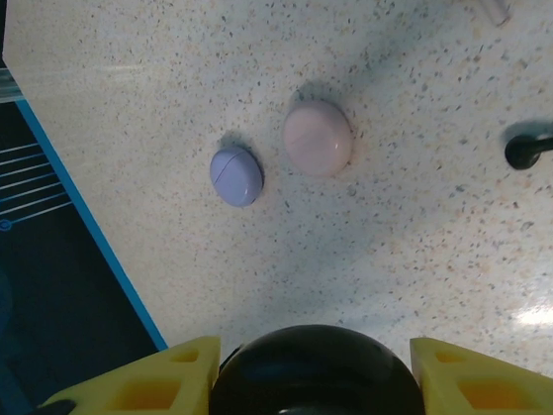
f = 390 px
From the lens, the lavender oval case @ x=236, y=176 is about 30 cm away.
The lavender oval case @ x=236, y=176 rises 2 cm from the table.
